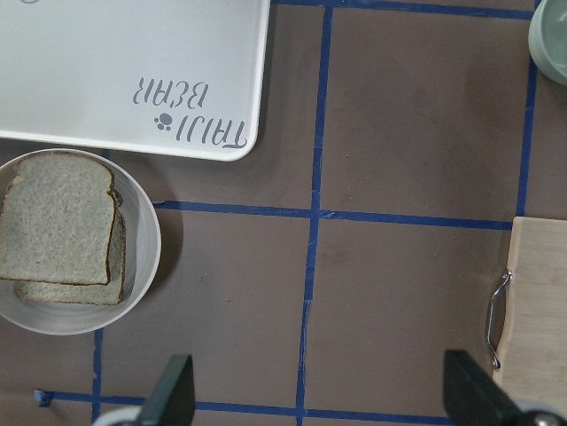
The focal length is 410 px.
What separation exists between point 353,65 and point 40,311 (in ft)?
1.49

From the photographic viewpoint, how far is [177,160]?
47.2 cm

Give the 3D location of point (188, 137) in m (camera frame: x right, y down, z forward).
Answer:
(-0.110, -0.086, 0.468)

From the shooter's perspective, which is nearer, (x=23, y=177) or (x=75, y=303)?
(x=23, y=177)

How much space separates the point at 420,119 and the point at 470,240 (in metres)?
0.15

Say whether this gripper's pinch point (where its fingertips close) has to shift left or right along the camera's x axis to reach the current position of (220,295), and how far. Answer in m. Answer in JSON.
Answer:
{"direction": "left", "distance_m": 0.088}

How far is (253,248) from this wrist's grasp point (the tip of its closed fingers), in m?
0.32

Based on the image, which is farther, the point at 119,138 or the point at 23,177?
the point at 119,138

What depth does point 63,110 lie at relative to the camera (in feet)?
1.54

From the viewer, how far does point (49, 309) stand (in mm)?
475

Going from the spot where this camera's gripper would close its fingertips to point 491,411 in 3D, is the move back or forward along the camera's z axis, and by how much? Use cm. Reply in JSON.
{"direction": "back", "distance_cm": 4.9}

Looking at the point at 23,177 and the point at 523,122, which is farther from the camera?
the point at 523,122

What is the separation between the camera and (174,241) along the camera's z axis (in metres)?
0.48

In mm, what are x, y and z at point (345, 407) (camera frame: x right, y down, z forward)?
(71, 231, 489)

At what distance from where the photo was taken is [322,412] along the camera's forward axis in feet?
1.61

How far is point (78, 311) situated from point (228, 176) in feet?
0.76

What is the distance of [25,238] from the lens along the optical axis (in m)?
0.43

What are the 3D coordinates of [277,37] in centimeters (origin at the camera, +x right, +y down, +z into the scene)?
(-0.9, -19.6, 46.2)

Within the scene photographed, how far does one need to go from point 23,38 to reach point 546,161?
60.9 centimetres

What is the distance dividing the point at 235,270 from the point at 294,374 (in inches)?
5.63

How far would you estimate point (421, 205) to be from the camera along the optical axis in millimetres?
473

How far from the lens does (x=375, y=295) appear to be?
480 millimetres

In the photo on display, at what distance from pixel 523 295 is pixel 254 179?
33.0cm

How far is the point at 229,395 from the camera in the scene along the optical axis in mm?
488

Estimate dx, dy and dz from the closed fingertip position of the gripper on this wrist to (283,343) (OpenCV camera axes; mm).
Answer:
(-13, 96, 324)
